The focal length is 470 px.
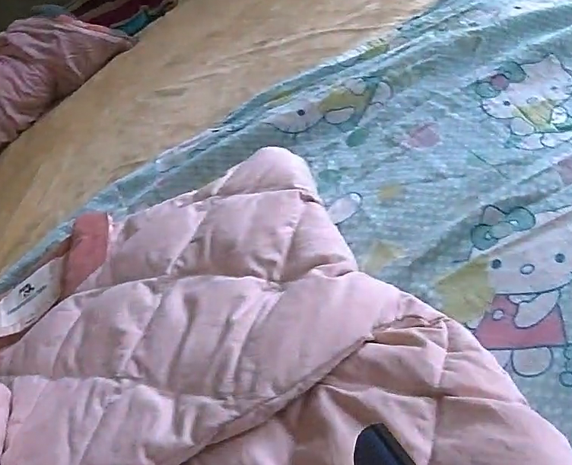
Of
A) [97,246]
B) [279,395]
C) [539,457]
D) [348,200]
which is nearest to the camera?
[539,457]

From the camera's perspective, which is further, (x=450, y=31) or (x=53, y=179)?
(x=53, y=179)

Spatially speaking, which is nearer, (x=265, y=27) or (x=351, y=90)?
(x=351, y=90)

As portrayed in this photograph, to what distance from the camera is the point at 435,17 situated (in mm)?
473

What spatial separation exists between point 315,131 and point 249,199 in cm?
15.2

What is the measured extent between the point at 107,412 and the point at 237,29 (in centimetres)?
72.6

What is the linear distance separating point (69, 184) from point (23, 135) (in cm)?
63.7

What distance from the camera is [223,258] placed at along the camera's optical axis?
27.3 centimetres

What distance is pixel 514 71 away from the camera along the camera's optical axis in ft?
1.150

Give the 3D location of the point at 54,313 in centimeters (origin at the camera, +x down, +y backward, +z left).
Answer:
(5.8, -30.8, 16.9)

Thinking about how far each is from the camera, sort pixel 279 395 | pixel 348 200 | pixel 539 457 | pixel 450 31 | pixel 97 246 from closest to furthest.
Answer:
pixel 539 457, pixel 279 395, pixel 348 200, pixel 97 246, pixel 450 31

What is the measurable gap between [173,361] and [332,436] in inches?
3.90

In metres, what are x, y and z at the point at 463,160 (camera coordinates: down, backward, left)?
(-0.053, -0.316, -0.129)

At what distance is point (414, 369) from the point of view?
19.4cm

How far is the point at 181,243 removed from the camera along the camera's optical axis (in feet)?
0.980

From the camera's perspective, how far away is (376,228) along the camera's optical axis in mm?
311

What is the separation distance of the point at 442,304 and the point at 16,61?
48.46 inches

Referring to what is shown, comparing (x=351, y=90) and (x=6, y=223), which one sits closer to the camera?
(x=351, y=90)

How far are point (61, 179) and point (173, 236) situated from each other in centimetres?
47.5

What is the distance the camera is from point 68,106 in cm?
103.4

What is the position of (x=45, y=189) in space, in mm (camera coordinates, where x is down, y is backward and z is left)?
(-78, -680, 381)

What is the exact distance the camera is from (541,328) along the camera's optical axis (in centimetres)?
20.9

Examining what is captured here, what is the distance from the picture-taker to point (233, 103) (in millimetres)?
566
